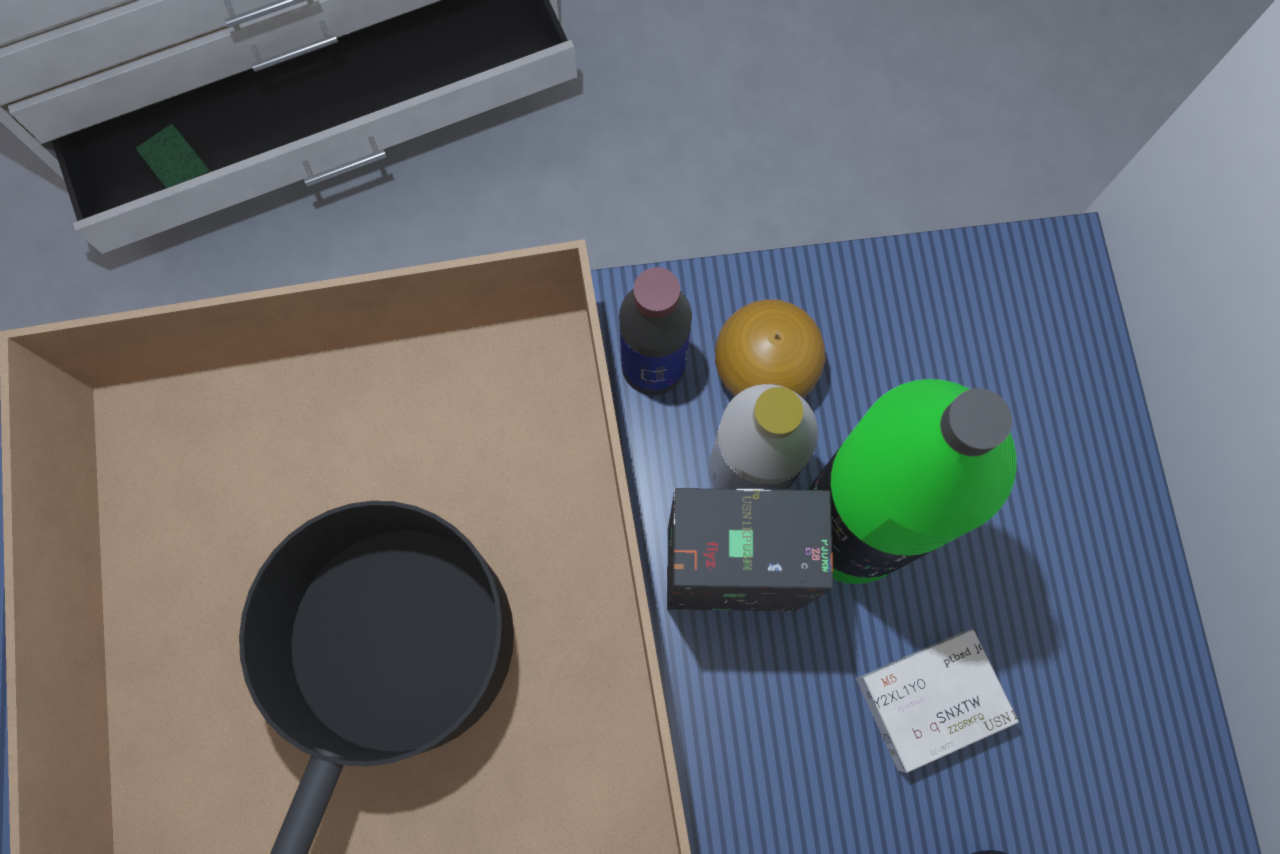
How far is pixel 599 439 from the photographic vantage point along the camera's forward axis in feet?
2.701

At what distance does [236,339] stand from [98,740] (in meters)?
0.299

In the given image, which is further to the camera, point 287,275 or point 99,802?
point 287,275

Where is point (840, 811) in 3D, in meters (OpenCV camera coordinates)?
(0.142, 0.273, 0.758)

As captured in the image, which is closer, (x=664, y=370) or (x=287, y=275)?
(x=664, y=370)

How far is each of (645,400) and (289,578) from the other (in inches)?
11.54

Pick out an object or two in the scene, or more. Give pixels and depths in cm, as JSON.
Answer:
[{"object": "bottle", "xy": [654, 332], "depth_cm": 71.4}]

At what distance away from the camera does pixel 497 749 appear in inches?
30.12

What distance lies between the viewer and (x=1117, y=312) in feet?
2.801

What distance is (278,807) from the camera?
75.5cm

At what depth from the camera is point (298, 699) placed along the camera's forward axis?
757mm

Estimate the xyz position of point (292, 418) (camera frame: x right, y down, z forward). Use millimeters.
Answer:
(-269, -7, 827)

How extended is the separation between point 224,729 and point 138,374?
0.911ft

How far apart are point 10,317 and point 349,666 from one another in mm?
1137

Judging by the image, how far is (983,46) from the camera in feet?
5.597

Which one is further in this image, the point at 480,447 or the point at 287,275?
the point at 287,275

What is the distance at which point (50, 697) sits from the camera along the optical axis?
0.699m

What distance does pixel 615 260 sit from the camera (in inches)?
63.43
